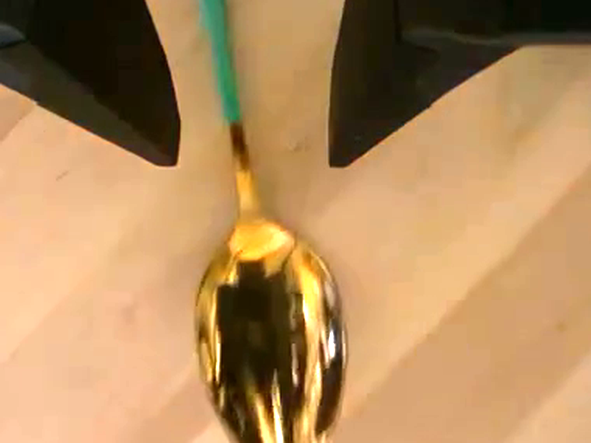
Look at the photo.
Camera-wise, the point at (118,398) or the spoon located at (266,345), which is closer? The spoon located at (266,345) is closer to the camera.
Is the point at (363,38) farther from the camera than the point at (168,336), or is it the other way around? the point at (168,336)
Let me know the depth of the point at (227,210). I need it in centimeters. It's roughly 15.0 cm from the lens.
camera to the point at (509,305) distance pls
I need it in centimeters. Estimated at 15.4 cm.
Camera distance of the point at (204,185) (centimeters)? It's roughly 15.0 cm from the lens.
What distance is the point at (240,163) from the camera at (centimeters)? Roughly 14.9 cm from the viewpoint.
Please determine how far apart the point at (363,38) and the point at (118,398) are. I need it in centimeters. My estimate is 12.5 cm.
